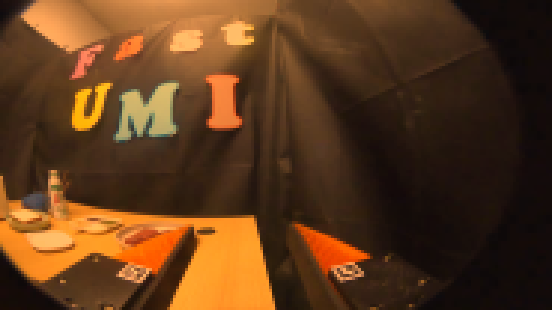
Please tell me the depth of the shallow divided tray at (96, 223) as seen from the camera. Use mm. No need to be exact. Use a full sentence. The distance between the lens and the shallow divided tray at (96, 223) is 337 millimetres.
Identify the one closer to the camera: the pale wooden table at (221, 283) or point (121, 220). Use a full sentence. In the comparison between the pale wooden table at (221, 283) and point (121, 220), the closer to the camera is the pale wooden table at (221, 283).
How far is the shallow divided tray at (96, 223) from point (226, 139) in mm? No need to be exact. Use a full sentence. The Euclidean distance from the shallow divided tray at (96, 223) to point (226, 139) measures 650 millimetres.
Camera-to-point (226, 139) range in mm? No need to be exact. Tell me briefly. Point (226, 139) sits 802 millimetres from the camera.
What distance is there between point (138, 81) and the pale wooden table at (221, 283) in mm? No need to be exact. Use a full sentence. Between point (138, 81) and the pale wooden table at (221, 283), the distance is 1062 millimetres.
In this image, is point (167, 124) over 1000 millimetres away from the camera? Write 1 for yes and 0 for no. 0
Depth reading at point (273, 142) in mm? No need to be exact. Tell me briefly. The range from the camera to point (273, 142) is 831 millimetres.
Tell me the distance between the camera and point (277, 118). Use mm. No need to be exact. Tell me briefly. The range from the camera to point (277, 118) is 843 millimetres.
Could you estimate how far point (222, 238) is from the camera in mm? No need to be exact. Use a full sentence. From where the picture was taken, point (222, 238) is about 412 millimetres away.
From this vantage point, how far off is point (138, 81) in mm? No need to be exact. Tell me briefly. The depth of point (138, 81) is 728 millimetres.
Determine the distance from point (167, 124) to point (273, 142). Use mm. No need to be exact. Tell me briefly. The distance from point (167, 124) to point (273, 142) is 490 millimetres.
